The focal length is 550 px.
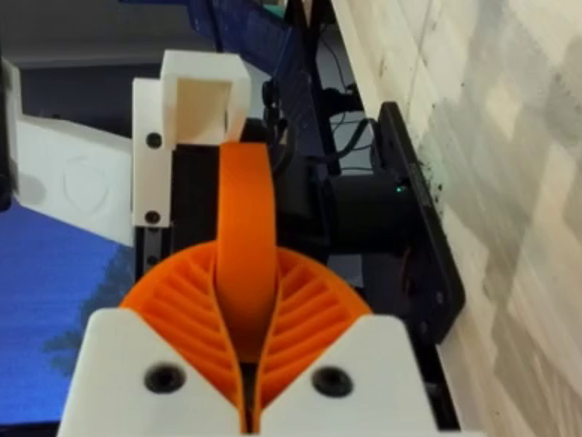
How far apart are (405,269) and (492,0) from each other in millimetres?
199

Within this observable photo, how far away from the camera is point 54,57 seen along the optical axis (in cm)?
252.4

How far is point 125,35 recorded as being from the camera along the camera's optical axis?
2.500 meters

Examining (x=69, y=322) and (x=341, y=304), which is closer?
(x=341, y=304)

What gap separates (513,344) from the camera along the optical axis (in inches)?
12.09

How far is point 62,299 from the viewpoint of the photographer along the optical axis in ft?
6.537

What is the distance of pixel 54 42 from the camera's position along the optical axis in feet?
8.113

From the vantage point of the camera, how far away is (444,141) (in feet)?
1.265

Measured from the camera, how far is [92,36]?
8.133 feet

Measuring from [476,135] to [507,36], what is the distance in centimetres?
6.1

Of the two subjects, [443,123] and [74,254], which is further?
[74,254]

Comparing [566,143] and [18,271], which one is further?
[18,271]

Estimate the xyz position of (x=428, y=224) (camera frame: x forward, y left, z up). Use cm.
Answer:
(39.3, -9.4, -0.4)

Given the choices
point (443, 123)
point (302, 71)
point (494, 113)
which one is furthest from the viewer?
point (302, 71)

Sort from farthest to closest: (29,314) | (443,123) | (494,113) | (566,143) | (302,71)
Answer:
1. (29,314)
2. (302,71)
3. (443,123)
4. (494,113)
5. (566,143)

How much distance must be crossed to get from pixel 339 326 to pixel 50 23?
2.668 meters

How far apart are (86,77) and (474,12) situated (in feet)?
8.278

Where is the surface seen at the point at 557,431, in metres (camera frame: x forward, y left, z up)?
(0.272, -0.125, -0.101)

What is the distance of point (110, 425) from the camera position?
10.9 centimetres

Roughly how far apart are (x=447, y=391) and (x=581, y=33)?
252 mm

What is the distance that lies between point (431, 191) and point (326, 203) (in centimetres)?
7.6

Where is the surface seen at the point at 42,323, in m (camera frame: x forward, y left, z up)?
(1.945, 0.920, -0.390)

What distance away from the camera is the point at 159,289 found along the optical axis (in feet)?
0.499
